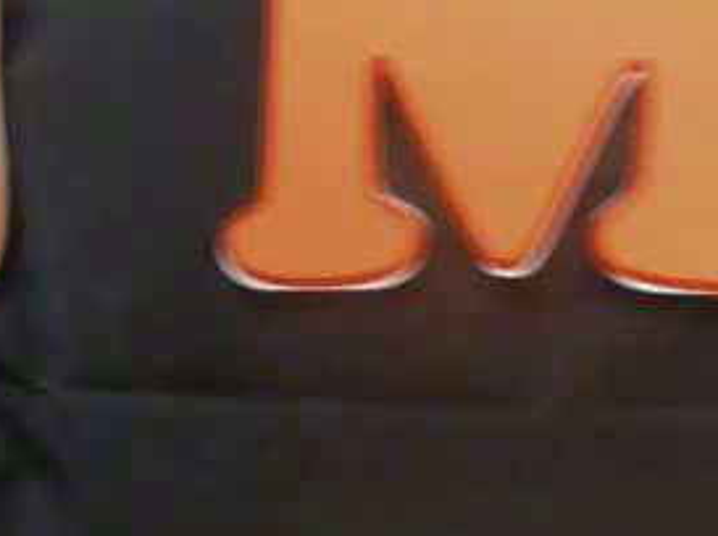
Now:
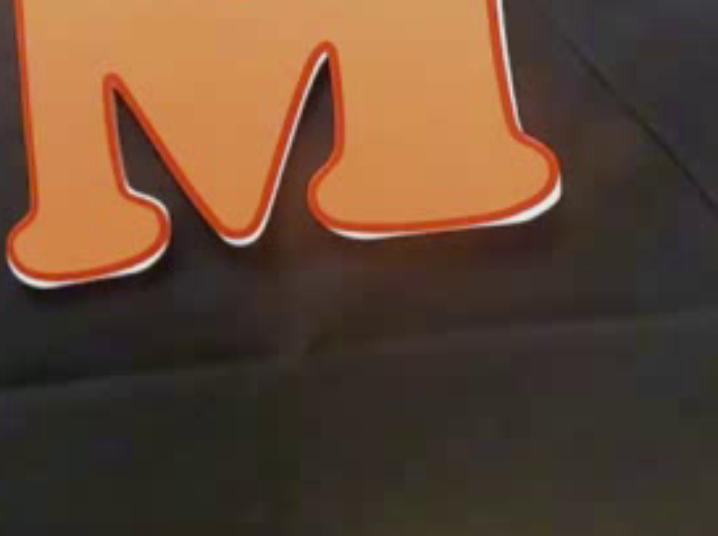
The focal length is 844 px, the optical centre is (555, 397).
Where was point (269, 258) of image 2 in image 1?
[532, 295]
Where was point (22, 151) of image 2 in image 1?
[258, 130]
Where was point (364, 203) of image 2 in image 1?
[656, 251]
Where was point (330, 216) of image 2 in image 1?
[615, 260]
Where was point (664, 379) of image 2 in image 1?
out of view
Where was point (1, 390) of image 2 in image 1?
[189, 393]
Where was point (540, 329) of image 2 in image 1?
out of view
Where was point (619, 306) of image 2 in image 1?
out of view
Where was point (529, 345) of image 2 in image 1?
out of view
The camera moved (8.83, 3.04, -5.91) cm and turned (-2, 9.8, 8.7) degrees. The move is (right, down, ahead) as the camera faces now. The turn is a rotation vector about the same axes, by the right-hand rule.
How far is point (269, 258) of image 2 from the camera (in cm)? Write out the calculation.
In image 1: (532, 295)
Lens distortion: too large to triangulate
Depth ~ 56.2 cm
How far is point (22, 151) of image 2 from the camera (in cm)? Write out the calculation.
In image 1: (258, 130)
Lens distortion: too large to triangulate
Depth ~ 50.4 cm
